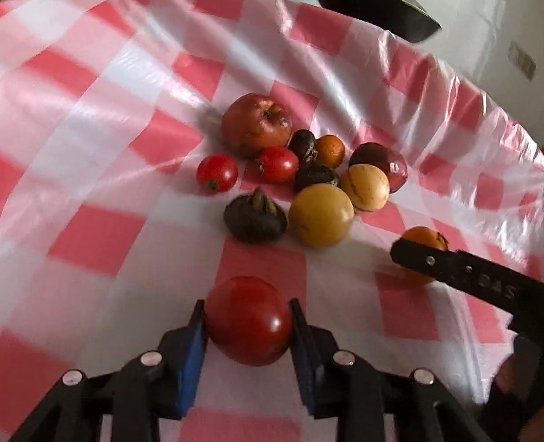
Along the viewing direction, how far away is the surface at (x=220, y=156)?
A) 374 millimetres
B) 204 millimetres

B)

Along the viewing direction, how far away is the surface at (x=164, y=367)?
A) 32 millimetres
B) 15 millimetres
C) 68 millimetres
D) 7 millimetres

C)

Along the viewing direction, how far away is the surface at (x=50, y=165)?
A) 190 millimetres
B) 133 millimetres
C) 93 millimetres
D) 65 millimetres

B)

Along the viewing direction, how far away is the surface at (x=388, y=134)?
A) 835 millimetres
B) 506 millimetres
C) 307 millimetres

C)

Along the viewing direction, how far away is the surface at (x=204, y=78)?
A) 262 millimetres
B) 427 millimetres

A)

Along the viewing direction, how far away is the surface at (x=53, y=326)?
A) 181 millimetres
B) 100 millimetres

B)

